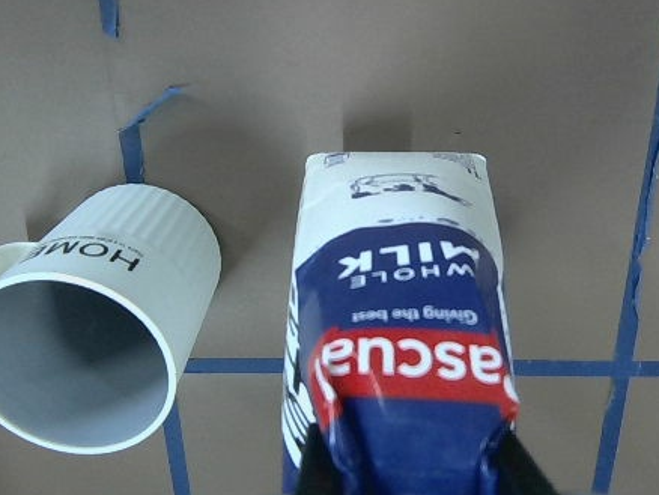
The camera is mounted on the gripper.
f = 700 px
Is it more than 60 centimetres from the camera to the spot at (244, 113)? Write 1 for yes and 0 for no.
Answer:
0
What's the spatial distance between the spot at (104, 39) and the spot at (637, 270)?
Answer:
approx. 27.2 centimetres
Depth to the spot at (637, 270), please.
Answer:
approx. 33.9 centimetres
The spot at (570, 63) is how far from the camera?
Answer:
approx. 29.7 centimetres
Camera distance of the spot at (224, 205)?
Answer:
approx. 34.0 centimetres
